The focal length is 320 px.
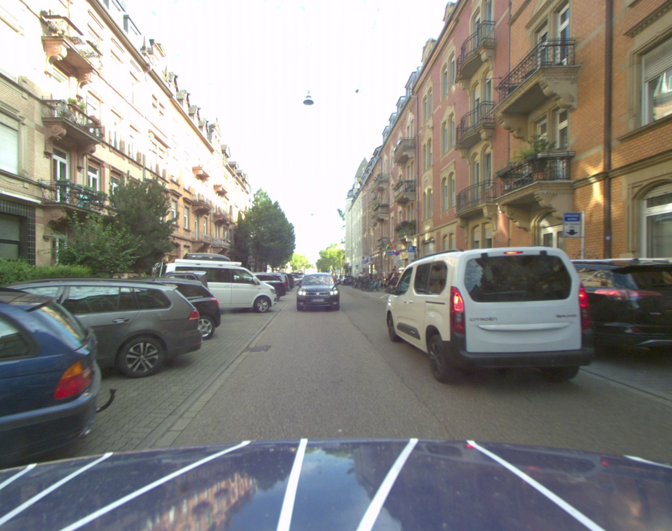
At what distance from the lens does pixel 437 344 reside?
496cm

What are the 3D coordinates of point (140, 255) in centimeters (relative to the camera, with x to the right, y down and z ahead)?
(-918, -49, 1435)

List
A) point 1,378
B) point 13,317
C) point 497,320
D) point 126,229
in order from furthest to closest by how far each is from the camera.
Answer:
point 126,229
point 497,320
point 13,317
point 1,378

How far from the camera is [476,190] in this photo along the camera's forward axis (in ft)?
57.3

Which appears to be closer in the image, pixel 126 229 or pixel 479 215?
pixel 126 229

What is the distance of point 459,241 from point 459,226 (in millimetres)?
853

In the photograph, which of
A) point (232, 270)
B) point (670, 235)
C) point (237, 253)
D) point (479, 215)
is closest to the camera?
point (670, 235)

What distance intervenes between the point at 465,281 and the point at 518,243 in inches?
427

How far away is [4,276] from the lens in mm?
9111

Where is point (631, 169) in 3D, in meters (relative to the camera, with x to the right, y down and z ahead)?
(7.34, -2.39, 9.05)

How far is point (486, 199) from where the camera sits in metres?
15.3

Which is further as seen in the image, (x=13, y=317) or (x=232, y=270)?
(x=232, y=270)

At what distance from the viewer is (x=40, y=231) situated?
12.7 m

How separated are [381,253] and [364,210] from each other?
1557 centimetres

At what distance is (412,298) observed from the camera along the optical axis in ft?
18.8

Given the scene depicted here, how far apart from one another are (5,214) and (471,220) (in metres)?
20.3

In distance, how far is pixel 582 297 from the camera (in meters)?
4.25

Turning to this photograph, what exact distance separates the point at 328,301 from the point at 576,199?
29.4ft

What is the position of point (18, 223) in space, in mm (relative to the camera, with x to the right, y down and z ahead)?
(-12899, -1700, 11979)

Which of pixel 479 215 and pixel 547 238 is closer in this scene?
pixel 547 238

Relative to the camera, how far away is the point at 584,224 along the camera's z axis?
1021 cm

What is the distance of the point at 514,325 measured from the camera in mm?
4088

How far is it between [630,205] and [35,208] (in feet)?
67.1
